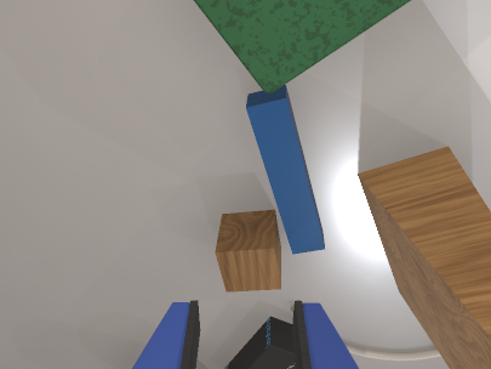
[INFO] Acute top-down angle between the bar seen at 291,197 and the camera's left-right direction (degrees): 74
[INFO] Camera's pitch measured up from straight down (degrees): 36
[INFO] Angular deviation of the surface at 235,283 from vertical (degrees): 90
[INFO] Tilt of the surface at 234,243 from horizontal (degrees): 90
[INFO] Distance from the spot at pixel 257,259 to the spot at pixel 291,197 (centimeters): 3.7
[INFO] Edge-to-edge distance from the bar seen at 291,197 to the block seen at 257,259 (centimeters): 0.5
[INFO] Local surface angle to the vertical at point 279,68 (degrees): 90
